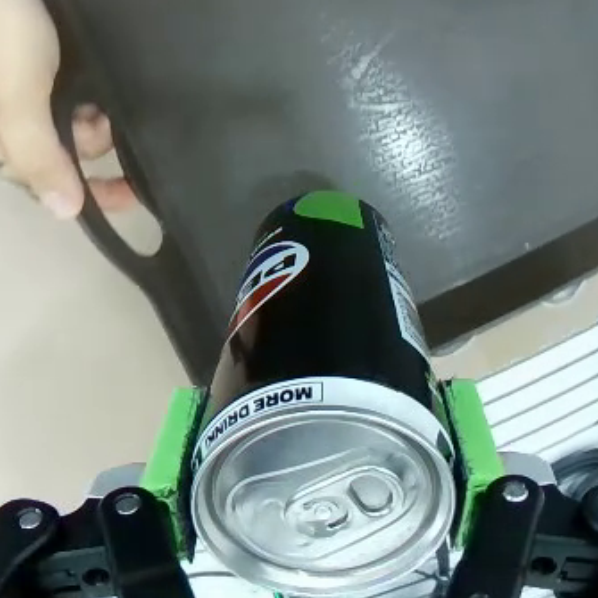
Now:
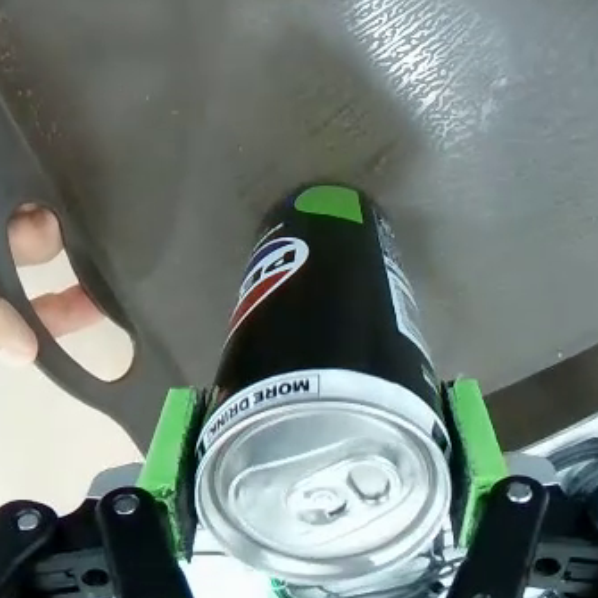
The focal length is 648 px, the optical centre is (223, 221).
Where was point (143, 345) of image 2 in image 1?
[171, 235]
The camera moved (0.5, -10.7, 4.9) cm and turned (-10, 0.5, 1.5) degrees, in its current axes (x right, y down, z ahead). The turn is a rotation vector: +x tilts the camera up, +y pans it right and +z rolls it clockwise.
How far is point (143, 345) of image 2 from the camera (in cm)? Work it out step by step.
In image 1: (171, 235)
Lens distortion: small
Without the rotation = (171, 235) rotated by (10, -0.5, -1.5) degrees = (164, 123)
Disparity in y = 123 − 345 = -222 px
Pixels from centre = 123 − 221 = -98 px
Depth = (focal length × move down − pixels from centre × move ahead) ÷ disparity = (648 × (-10.7) − (-98) × 4.9) ÷ (-222) = (-6933.6 − (-480.2)) ÷ (-222) = -6453.4 ÷ (-222) = 29.1 cm
